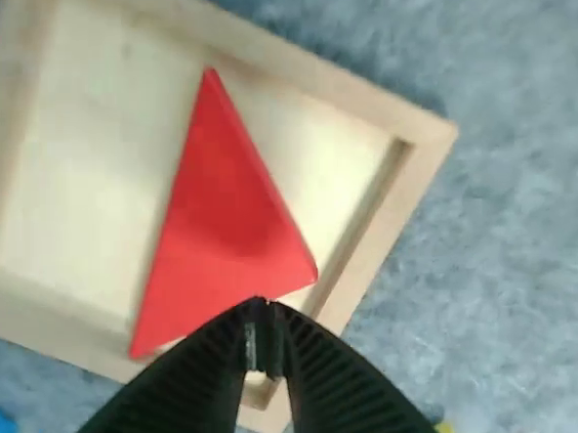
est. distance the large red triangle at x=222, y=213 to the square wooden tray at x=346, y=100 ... 4.9 cm
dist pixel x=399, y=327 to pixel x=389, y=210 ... 4.6 cm
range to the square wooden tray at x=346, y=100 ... 12.3 cm
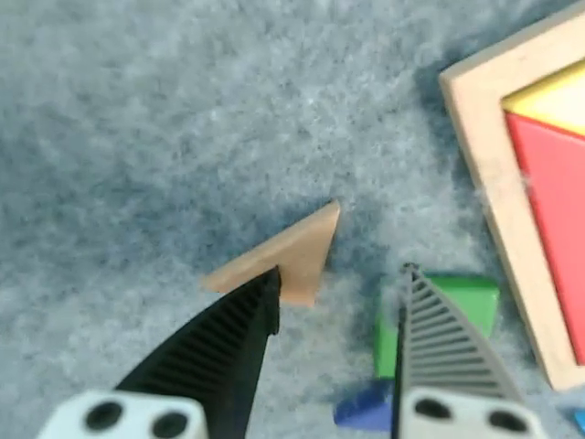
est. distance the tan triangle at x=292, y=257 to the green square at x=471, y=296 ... 5.5 cm
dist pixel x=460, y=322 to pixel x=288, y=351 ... 6.7 cm
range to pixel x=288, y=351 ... 14.7 cm
